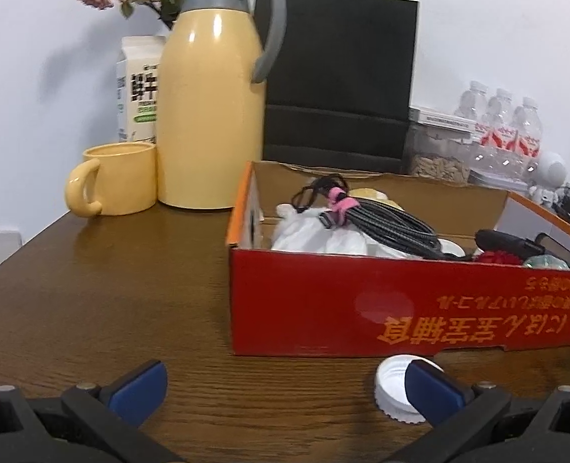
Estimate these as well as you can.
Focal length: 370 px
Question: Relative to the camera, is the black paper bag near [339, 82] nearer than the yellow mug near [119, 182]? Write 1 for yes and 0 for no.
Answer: 0

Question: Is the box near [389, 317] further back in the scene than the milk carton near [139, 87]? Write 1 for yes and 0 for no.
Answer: 0

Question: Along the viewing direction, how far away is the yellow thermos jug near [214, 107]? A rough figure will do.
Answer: 0.41 metres

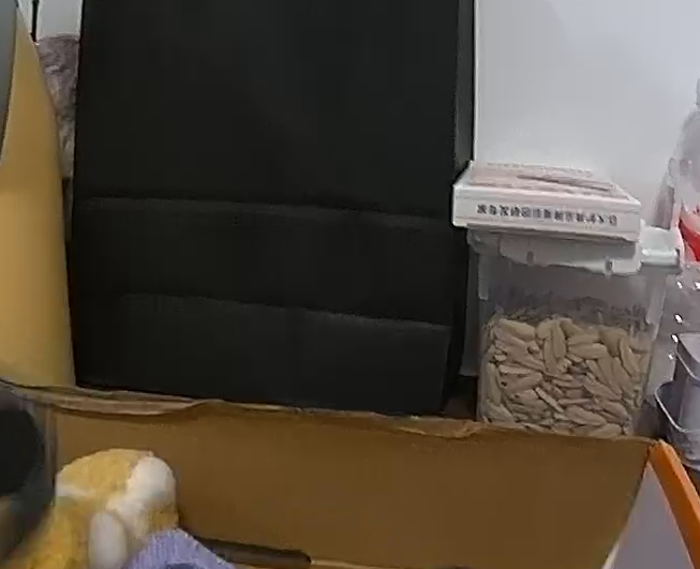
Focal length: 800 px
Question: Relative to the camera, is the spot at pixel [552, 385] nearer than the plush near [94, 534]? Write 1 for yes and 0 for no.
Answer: 0

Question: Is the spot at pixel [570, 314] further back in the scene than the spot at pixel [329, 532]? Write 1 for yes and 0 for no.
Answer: 1

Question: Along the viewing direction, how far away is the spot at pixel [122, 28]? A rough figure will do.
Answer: 0.49 metres

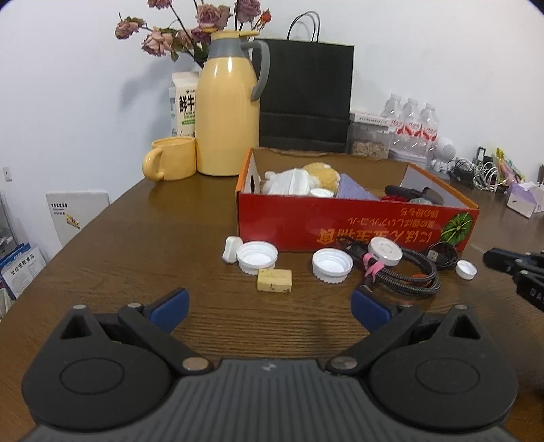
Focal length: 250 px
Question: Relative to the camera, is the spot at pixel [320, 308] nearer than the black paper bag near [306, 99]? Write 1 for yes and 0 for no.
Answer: 1

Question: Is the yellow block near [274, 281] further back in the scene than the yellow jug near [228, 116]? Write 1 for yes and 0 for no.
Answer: 0

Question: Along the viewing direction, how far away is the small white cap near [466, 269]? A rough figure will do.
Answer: 0.24 metres

